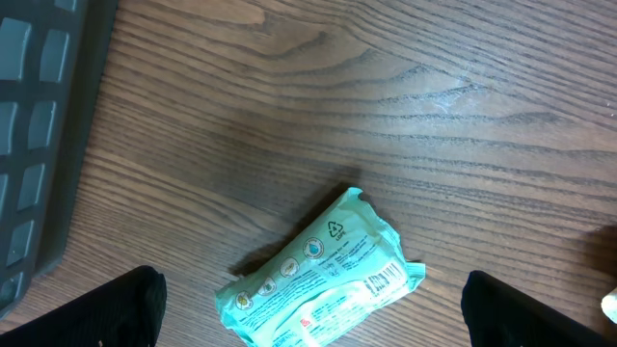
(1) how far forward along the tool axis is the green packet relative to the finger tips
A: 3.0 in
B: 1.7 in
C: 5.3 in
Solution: A: 3.0 in
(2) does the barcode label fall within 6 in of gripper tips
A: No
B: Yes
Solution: B: Yes
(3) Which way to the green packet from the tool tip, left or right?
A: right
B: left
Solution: A: right
